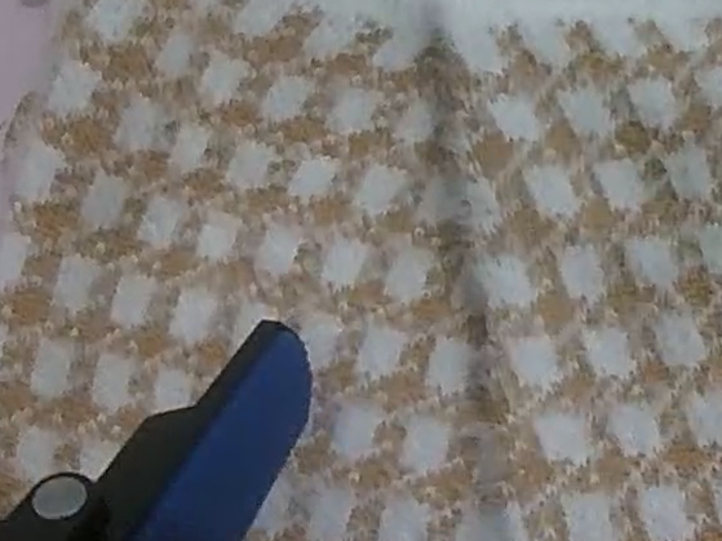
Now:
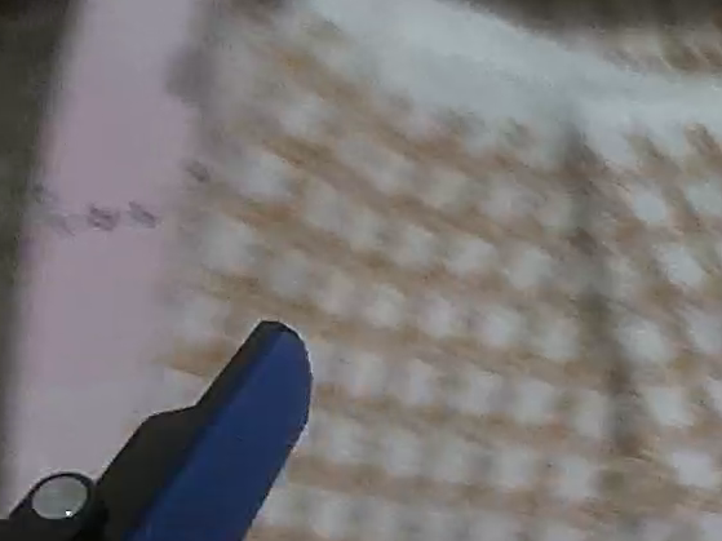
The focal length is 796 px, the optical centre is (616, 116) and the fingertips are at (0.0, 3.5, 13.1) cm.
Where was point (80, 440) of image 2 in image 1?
out of view
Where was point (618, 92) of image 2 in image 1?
out of view
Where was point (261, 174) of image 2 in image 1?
[66, 87]
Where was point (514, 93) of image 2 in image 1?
out of view
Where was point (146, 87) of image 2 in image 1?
out of view
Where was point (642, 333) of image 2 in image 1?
[505, 271]
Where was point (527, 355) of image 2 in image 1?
[373, 295]
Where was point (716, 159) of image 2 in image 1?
[598, 62]
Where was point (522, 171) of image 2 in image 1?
[371, 74]
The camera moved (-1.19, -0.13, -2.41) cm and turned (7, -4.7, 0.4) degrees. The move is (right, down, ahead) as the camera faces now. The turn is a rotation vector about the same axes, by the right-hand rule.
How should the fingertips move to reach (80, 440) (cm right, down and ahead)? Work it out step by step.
In image 1: out of view, so can't triangulate
Estimated depth ≈ 14.0 cm
Right of the camera ≈ -12.2 cm
Down from the camera ≈ 7.4 cm
Offset = (right, down, depth) - fingertips = (-12.2, 7.4, 14.0) - (0.0, 3.5, 13.1) = (-12.2, 3.9, 0.9) cm
Between the fingers? no
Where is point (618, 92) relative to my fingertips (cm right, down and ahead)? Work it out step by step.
In image 1: out of view, so can't triangulate
Estimated depth ≈ 16.3 cm
Right of the camera = (x - centre x) · depth / focal length = (618 - 616) · 16.3 / 796 = 0.0 cm
Down from the camera = (y - centre y) · depth / focal length = (92 - 116) · 16.3 / 796 = -0.5 cm
Offset = (right, down, depth) - fingertips = (0.0, -0.5, 16.3) - (0.0, 3.5, 13.1) = (0.0, -4.0, 3.2) cm
Between the fingers? no
